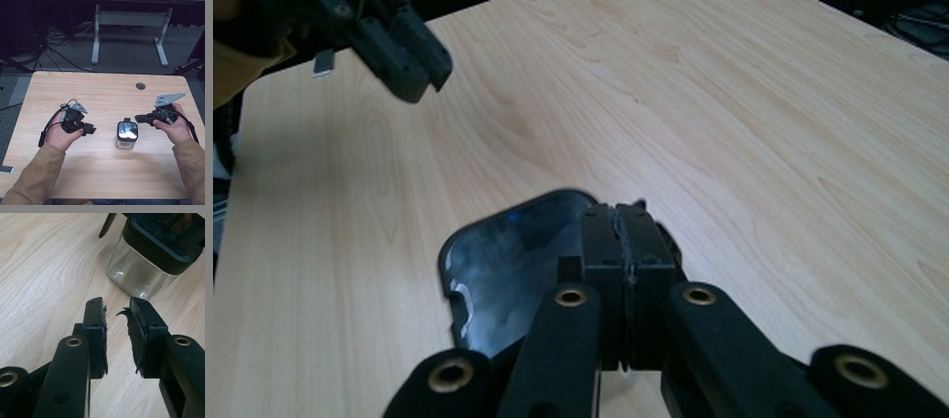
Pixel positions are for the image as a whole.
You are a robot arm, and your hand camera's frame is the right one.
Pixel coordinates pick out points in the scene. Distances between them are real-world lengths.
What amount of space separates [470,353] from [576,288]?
23mm

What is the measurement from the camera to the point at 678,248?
24.4 centimetres

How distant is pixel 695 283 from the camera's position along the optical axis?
0.243 feet

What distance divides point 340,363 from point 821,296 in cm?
28.6

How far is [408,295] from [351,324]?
3.8 centimetres

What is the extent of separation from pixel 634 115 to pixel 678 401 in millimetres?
285

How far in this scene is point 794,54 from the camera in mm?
351

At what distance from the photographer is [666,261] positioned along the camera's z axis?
79 millimetres

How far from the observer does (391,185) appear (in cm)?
30.8

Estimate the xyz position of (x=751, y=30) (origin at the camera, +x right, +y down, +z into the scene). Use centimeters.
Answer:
(17.5, -18.1, 38.3)

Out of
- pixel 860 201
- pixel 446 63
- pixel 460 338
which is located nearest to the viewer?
pixel 460 338

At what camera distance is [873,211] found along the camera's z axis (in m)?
0.245

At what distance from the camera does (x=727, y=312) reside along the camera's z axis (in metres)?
0.065

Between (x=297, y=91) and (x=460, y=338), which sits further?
(x=297, y=91)

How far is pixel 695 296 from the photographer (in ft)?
0.236

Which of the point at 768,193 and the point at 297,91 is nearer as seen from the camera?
the point at 768,193

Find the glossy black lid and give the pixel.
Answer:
(508,265)

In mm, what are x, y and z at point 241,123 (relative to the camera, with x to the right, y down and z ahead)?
(-344, -85, 381)
